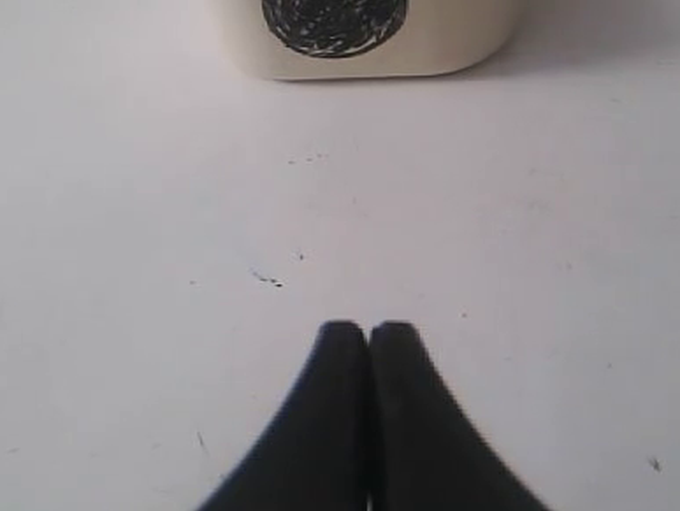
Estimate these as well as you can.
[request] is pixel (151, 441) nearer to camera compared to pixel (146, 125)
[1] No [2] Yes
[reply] 2
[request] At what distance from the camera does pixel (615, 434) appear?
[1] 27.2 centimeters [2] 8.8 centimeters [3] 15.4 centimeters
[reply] 1
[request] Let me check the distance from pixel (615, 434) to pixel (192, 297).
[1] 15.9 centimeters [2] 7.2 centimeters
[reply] 1
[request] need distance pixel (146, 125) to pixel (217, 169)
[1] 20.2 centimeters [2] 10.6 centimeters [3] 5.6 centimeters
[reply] 3
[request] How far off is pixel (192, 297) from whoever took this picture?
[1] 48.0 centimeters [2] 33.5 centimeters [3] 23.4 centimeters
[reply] 2
